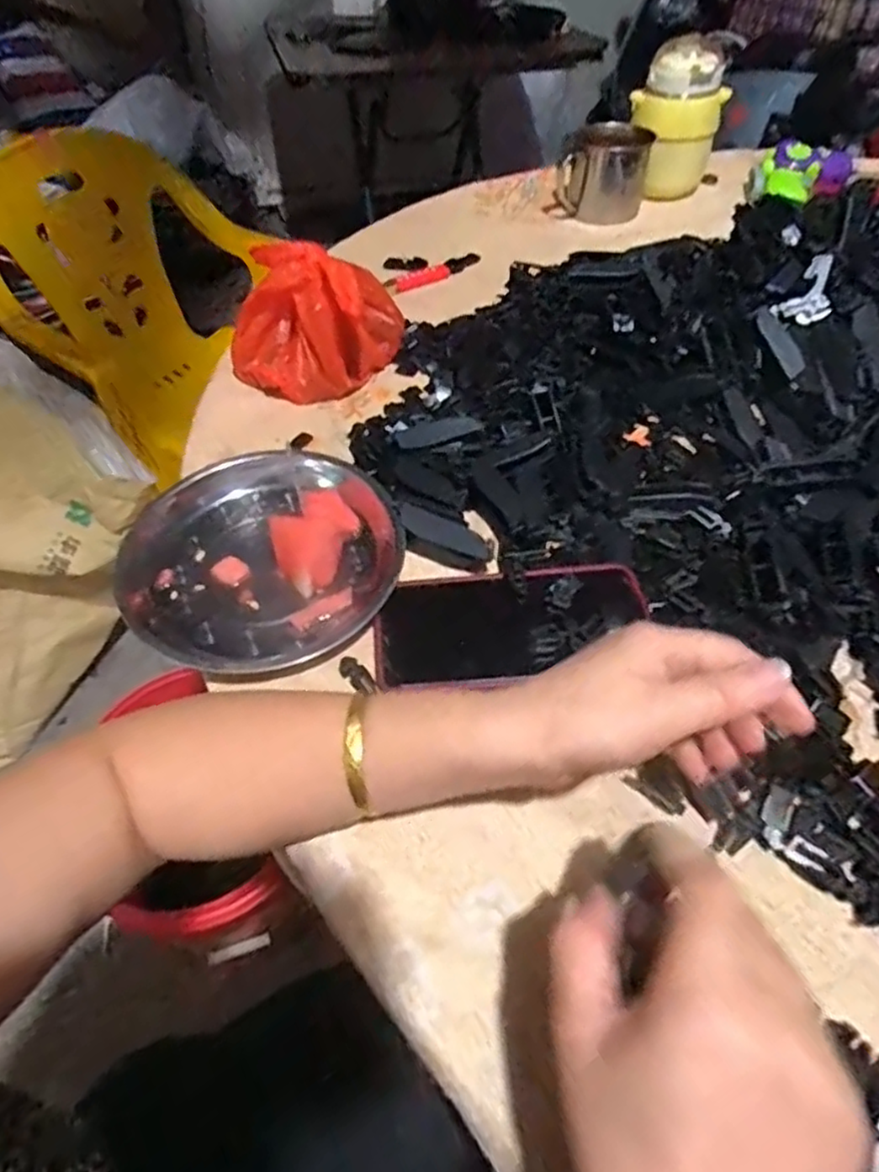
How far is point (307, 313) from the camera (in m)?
0.560
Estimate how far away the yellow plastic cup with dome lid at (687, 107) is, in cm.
83.3
